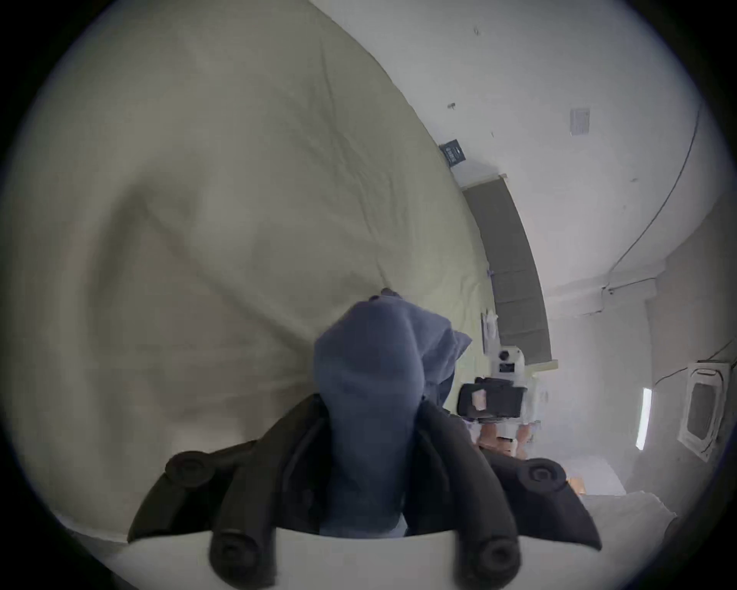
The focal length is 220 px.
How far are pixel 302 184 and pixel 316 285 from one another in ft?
0.25

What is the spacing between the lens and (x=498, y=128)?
0.83 m

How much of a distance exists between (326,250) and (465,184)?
4.873 ft

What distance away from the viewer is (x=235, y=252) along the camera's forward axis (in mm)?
99

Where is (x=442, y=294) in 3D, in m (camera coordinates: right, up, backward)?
(0.134, 0.004, -0.382)

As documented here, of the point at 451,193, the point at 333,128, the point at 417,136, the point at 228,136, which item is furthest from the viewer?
the point at 451,193

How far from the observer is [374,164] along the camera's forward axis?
250mm

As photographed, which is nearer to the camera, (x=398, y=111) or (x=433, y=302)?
(x=433, y=302)

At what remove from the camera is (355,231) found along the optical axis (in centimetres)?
18.9

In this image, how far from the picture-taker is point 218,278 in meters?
0.09

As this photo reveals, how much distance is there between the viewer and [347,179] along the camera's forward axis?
19.3 centimetres

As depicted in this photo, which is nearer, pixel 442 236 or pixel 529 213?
pixel 442 236

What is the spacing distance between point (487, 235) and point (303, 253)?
48.97 inches

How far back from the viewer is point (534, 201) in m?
1.35

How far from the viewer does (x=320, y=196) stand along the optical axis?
158 mm

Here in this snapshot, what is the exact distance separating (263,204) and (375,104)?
391 mm

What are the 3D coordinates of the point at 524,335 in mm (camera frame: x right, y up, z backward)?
(767, -195, -888)

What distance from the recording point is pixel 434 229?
418 mm

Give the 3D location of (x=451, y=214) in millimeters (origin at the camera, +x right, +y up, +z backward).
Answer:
(271, 266, -648)

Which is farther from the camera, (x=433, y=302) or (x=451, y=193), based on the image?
(x=451, y=193)

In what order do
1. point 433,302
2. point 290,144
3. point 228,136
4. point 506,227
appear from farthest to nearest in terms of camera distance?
point 506,227
point 433,302
point 290,144
point 228,136

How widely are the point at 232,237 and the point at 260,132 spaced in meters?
0.09

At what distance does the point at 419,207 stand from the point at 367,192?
0.18m
